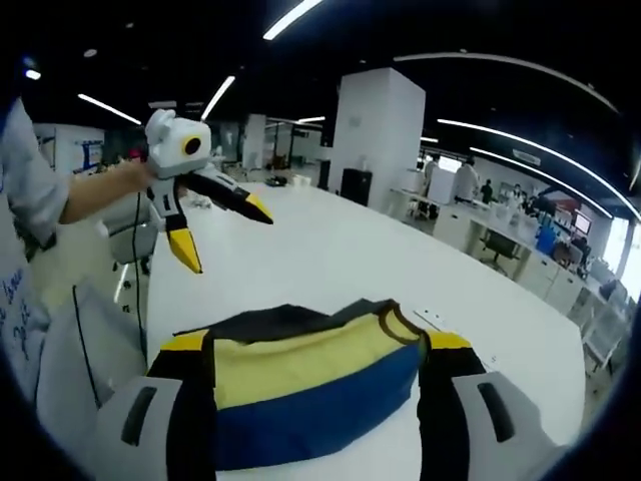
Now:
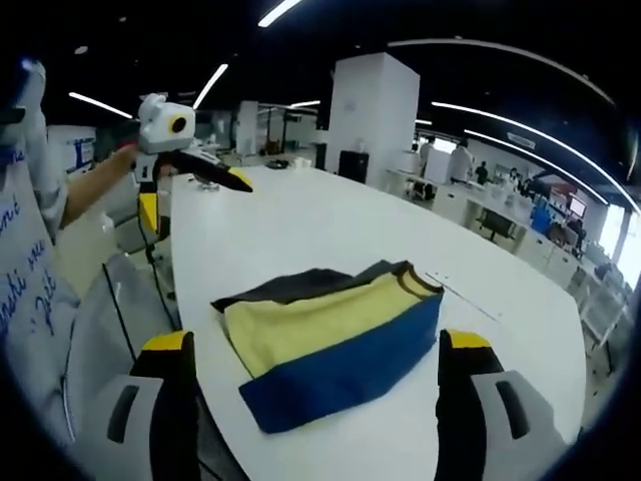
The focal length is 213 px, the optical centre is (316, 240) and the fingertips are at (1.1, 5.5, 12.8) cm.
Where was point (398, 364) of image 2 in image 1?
[364, 417]
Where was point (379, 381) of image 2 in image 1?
[336, 435]
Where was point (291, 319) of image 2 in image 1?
[250, 360]
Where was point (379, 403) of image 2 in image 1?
[333, 458]
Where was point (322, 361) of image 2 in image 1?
[277, 409]
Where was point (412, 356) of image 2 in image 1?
[382, 408]
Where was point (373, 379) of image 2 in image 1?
[330, 433]
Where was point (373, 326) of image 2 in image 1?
[341, 374]
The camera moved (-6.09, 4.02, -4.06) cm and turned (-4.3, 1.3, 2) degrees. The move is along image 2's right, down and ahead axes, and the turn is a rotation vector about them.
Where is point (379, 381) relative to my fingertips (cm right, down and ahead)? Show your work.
In image 1: (336, 435)
Lens distortion: too large to triangulate
Depth by eye ~ 24.4 cm
Right of the camera ~ 8.9 cm
Down from the camera ~ 20.0 cm
Offset = (right, down, depth) - fingertips = (8.9, 20.0, 24.4) - (1.1, 5.5, 12.8) = (7.8, 14.5, 11.6) cm
Would closing now pinch that exact spot? no
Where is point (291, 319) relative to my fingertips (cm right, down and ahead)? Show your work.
In image 1: (250, 360)
Lens distortion: too large to triangulate
Depth by eye ~ 34.6 cm
Right of the camera ~ -4.2 cm
Down from the camera ~ 13.5 cm
Offset = (right, down, depth) - fingertips = (-4.2, 13.5, 34.6) - (1.1, 5.5, 12.8) = (-5.3, 8.0, 21.8) cm
Would closing now pinch that exact spot? no
